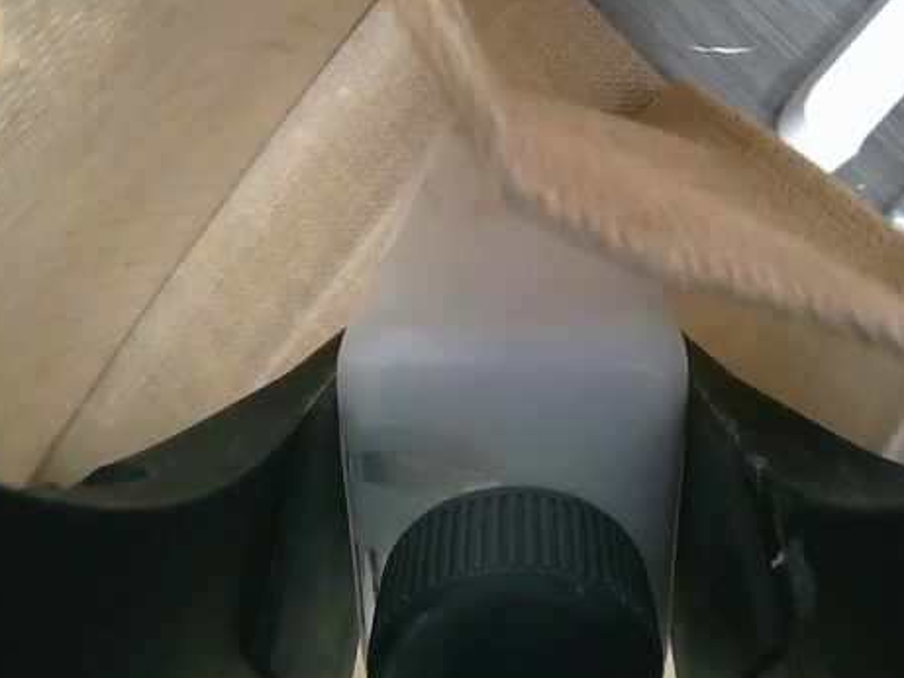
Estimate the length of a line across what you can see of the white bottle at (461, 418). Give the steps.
Physical span ≈ 4.3 cm
Edge pixels: (342, 418), (683, 418)
Apparent span = 683 - 342 = 341 px
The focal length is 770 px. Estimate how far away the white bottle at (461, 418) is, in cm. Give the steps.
Distance from the camera = focal length × physical span / apparent span = 770 × 4.3 / 341 = 9.7 cm
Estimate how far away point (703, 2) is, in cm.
31.1
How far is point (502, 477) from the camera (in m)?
0.095
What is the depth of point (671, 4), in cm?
31.1
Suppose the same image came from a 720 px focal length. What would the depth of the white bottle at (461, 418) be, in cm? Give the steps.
Distance from the camera = focal length × physical span / apparent span = 720 × 4.3 / 341 = 9.1 cm
